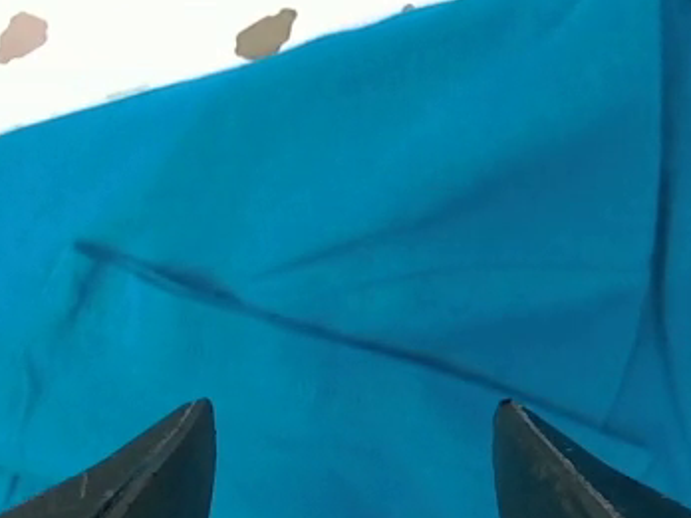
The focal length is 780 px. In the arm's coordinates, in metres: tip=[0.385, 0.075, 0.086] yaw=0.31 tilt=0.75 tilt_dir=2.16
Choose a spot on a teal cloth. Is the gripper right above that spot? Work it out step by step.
Teal cloth: at (394, 227)
Spot straight below the gripper: (420, 353)
Offset right in the image ≈ -0.007 m
Offset up in the image ≈ 0.035 m
Image right, in the arm's axes = (cos(yaw), sin(yaw)) = (cos(0.31), sin(0.31)) = (0.952, 0.305)
Image up, in the arm's axes = (-sin(yaw), cos(yaw)) = (-0.305, 0.952)
Move = offset right × image right + offset up × image up = -0.007 × (0.952, 0.305) + 0.035 × (-0.305, 0.952) = (-0.017, 0.031) m
New position = tip + move = (0.385, 0.075) + (-0.017, 0.031) = (0.368, 0.106) m
Length of the move = √((-0.017)² + 0.031²) = 0.035 m
Lined up (within 0.02 m)? 0.035 ≥ 0.02, so no
